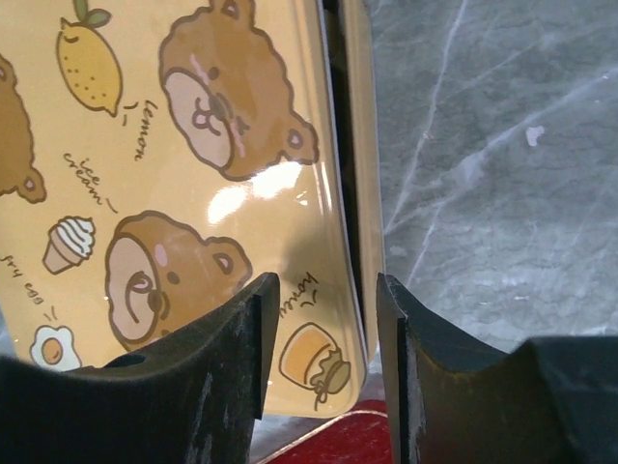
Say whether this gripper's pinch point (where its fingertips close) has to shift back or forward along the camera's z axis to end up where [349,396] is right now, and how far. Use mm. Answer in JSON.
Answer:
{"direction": "forward", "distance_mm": 19}

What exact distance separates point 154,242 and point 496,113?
16.5 cm

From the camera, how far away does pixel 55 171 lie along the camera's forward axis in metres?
0.186

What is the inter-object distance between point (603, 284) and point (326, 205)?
0.497 feet

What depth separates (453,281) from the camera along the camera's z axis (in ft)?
0.702

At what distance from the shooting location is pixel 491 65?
19.0cm

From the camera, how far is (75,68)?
165 millimetres

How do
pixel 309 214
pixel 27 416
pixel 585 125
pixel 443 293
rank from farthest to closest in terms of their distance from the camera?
pixel 443 293 > pixel 585 125 > pixel 309 214 > pixel 27 416

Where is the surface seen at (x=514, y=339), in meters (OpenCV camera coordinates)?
(0.108, 0.057, 0.211)

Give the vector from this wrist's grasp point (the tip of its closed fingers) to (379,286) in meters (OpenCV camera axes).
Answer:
(0.015, -0.001, -0.020)

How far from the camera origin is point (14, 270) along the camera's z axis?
0.211m

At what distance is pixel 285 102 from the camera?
0.449ft

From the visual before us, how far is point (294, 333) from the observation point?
167 millimetres

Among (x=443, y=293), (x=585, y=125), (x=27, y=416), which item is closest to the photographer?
(x=27, y=416)

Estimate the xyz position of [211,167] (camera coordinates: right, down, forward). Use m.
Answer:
(-0.035, -0.024, 0.157)

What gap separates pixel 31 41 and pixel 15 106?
29 mm

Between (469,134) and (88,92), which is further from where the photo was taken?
(469,134)

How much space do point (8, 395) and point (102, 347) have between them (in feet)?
0.626

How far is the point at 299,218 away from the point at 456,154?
98mm

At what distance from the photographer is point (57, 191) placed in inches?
7.45

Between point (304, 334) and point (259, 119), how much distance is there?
0.272 feet

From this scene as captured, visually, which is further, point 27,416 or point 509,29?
point 509,29

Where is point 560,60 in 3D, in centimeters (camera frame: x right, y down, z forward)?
(11.5, -7.9, 18.1)

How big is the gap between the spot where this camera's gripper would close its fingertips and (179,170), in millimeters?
71

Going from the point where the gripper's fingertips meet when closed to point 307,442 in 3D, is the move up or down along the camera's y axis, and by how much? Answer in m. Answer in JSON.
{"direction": "down", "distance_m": 0.100}

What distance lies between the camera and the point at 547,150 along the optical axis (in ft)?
0.622

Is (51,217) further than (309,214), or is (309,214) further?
(51,217)
